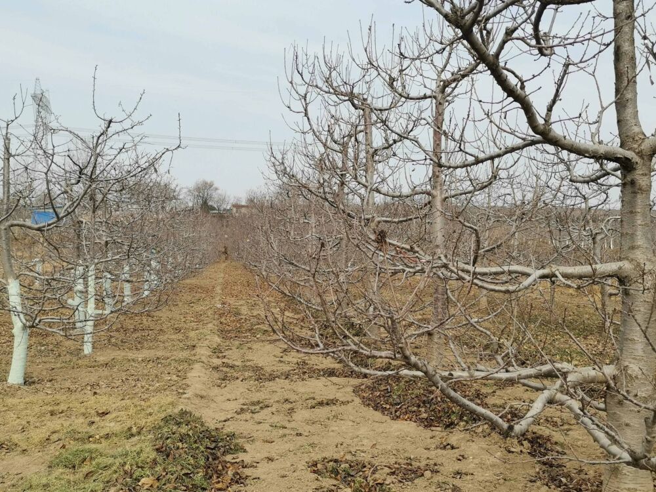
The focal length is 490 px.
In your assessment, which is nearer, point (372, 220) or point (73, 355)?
point (372, 220)

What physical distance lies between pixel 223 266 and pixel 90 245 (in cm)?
2779

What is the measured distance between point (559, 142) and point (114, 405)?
6.04 metres

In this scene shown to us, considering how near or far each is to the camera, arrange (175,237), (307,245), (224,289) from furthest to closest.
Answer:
(224,289)
(175,237)
(307,245)

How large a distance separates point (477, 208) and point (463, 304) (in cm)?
311

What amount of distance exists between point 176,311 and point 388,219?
11964mm

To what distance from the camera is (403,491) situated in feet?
14.1

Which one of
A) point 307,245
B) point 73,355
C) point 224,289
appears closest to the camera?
point 307,245

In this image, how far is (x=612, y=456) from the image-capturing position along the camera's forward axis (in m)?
2.67

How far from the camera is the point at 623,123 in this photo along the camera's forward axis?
3.19 metres

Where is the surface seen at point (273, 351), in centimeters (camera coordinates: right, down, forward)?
(-117, 226, 1050)

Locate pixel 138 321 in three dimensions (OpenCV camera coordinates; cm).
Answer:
(-520, 206, 1355)

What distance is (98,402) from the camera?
21.3 ft

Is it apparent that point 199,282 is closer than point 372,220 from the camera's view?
No

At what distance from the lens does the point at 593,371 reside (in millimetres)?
3012

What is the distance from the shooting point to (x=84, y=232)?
8586 mm

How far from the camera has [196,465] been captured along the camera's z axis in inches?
183

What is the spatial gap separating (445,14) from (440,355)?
441cm

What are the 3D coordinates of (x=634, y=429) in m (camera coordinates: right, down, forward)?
(1.92, 1.15, 3.09)

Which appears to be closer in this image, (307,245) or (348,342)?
(348,342)

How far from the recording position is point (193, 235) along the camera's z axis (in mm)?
19188

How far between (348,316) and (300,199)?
34.3 ft

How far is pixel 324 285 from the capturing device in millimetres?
3037
